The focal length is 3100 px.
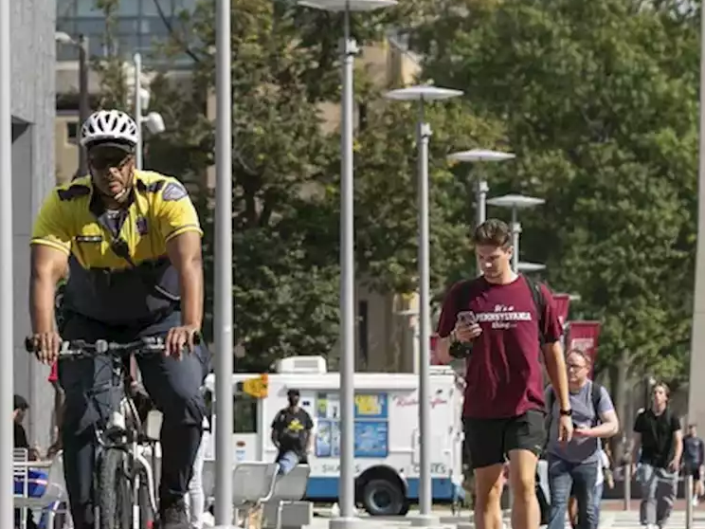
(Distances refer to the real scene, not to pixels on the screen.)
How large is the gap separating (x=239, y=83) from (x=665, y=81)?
12757mm

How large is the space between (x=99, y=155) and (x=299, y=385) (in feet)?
137

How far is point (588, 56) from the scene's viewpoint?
71.4 meters

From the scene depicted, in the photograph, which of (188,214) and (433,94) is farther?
(433,94)

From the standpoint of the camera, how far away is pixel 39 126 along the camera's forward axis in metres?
32.5

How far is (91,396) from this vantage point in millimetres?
11509

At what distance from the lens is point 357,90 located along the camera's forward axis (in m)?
64.1

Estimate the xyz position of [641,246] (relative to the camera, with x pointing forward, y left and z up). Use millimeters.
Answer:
(69767, -6503, 415)

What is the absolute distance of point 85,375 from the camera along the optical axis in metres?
11.5

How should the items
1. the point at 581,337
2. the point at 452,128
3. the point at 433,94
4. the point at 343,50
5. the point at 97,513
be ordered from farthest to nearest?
the point at 452,128
the point at 581,337
the point at 433,94
the point at 343,50
the point at 97,513

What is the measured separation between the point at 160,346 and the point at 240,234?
53000 millimetres

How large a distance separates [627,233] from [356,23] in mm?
9802

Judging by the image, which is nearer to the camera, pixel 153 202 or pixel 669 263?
pixel 153 202

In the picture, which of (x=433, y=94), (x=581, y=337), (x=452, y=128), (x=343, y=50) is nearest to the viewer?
(x=343, y=50)

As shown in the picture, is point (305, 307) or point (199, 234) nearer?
point (199, 234)

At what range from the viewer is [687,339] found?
7035 centimetres

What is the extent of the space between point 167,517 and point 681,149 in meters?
59.2

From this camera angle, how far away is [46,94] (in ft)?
107

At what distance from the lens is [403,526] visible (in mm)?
35868

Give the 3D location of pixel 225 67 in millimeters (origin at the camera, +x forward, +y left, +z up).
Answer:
(23706, 966, 1502)

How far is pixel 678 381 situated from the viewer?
253 ft

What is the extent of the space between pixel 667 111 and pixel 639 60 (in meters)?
1.46

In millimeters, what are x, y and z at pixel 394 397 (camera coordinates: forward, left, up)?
(53176, -722, -2279)
